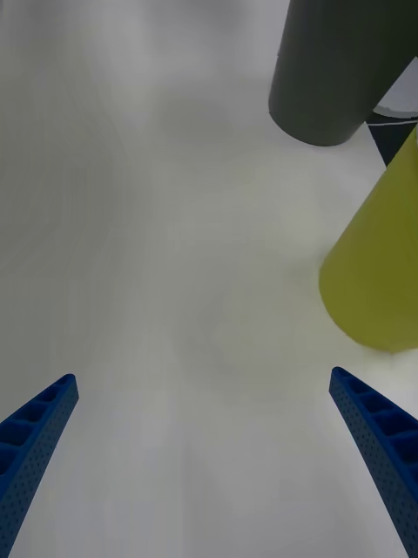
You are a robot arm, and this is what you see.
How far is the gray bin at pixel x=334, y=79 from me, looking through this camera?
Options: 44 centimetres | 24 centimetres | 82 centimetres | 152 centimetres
44 centimetres
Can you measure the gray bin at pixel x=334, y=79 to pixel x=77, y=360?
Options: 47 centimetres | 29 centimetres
47 centimetres
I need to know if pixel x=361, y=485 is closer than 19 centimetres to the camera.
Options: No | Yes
No
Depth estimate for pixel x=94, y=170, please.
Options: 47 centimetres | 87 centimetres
47 centimetres
